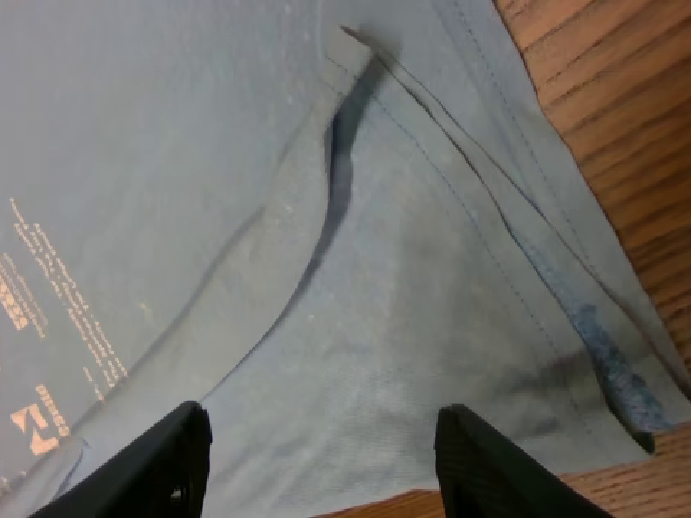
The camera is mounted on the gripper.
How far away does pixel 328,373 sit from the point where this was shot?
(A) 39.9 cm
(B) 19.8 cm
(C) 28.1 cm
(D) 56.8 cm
B
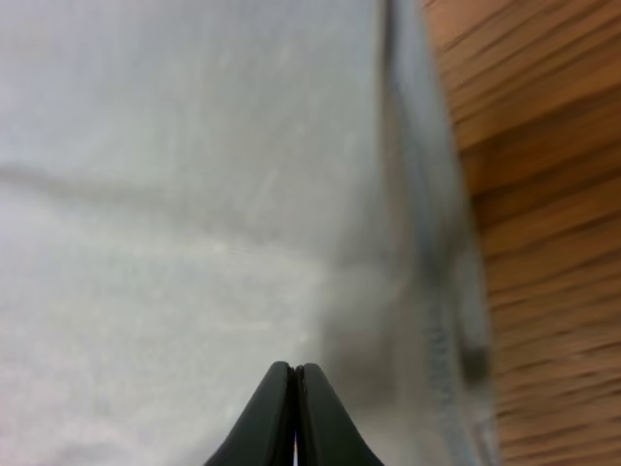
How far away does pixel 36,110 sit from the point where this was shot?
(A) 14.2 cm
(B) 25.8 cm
A
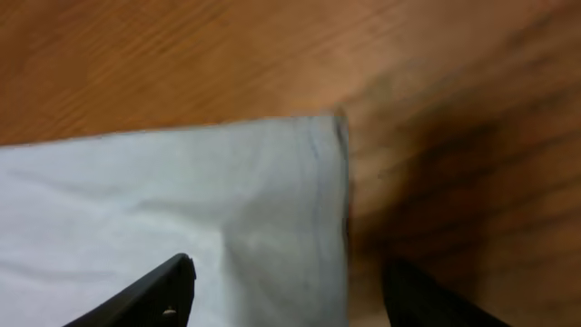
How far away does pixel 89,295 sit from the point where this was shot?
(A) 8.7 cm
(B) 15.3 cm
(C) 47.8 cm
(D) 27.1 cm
B
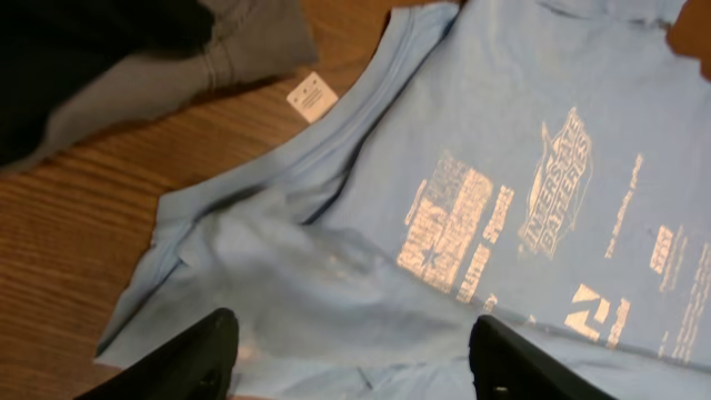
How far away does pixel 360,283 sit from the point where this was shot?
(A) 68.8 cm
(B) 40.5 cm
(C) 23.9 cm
C
